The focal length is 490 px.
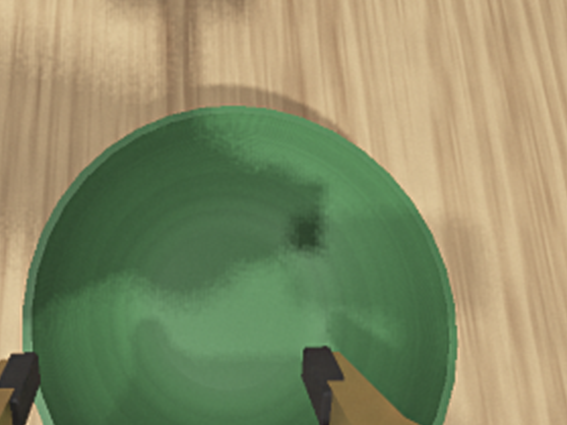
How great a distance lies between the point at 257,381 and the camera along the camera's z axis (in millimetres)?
203

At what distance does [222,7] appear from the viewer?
0.238 m

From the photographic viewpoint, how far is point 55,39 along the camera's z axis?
21.1cm

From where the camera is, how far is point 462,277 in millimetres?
243

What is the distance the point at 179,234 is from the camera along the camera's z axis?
206 millimetres

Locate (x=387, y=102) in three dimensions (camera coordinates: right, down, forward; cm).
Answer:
(4.6, -5.4, 25.2)

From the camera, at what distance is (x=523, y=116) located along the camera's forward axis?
270 millimetres

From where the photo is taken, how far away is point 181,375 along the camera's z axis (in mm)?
195

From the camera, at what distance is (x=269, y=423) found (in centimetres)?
19.8

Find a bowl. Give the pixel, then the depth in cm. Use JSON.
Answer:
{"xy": [224, 318], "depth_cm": 20.5}

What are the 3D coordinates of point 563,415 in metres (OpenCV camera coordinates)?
(0.111, 0.083, 0.242)
